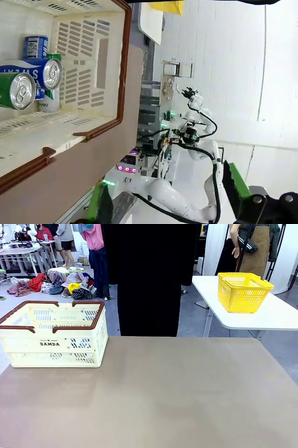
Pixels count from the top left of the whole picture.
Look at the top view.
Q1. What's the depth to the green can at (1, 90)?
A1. 23.9 centimeters

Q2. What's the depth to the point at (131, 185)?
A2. 113.6 centimeters

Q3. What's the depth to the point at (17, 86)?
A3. 24.9 centimeters

